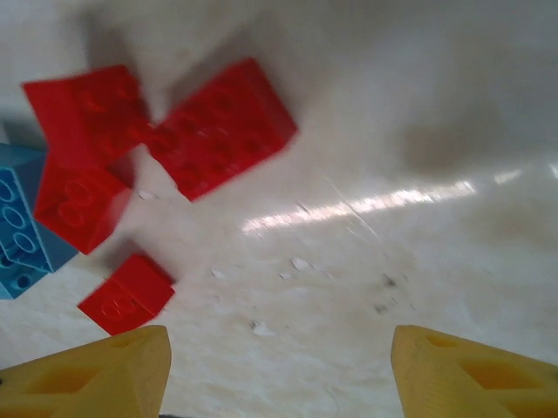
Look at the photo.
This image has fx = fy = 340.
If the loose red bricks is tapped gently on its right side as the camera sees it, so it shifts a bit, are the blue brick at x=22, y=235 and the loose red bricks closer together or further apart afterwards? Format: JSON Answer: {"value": "closer together"}
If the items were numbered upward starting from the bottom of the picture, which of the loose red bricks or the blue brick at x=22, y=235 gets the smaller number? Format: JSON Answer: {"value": "the blue brick"}
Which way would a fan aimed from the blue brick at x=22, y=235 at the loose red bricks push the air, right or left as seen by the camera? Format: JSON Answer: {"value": "right"}
